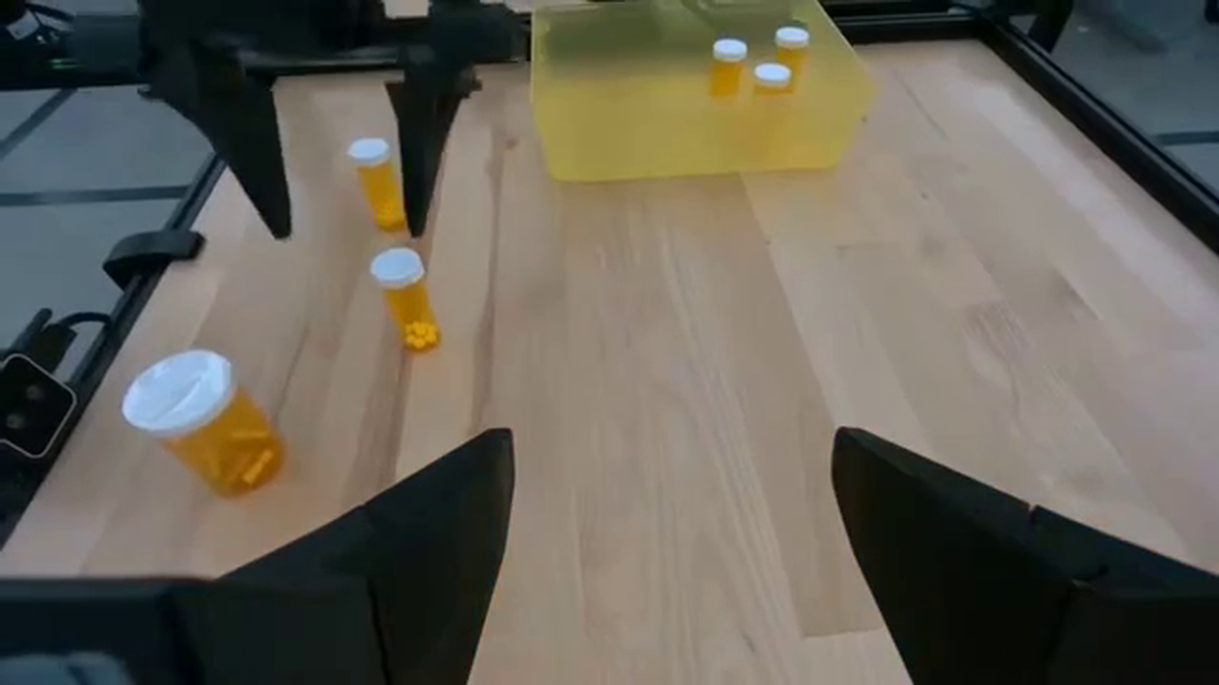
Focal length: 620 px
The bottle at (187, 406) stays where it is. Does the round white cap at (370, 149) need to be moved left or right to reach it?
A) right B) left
B
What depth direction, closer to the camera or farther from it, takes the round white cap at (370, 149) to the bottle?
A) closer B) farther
A
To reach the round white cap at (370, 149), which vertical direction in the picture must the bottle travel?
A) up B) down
A
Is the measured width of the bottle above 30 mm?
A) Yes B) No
A
